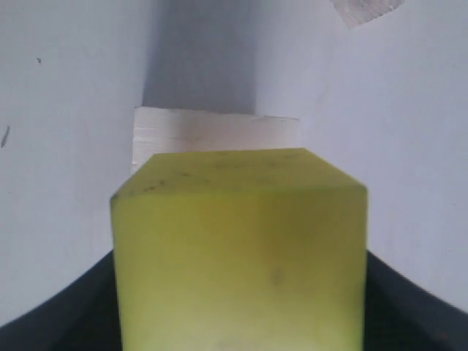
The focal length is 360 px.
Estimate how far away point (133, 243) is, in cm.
7.7
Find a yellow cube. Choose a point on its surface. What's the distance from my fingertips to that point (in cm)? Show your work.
Where the fingertips would meet: at (237, 262), depth ≈ 12.0 cm
Yellow cube: at (241, 248), depth ≈ 7.7 cm
Ahead = object depth - fingertip depth = 7.7 - 12.0 = -4.3 cm
Right of the fingertips ≈ 0.0 cm
Down from the fingertips ≈ -1.5 cm
Straight-line distance = √(ahead² + right² + down²) = √((-4.3)² + 0.0² + (-1.5)²) = 4.6 cm
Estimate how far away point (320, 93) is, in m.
0.27
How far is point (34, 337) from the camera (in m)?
0.06
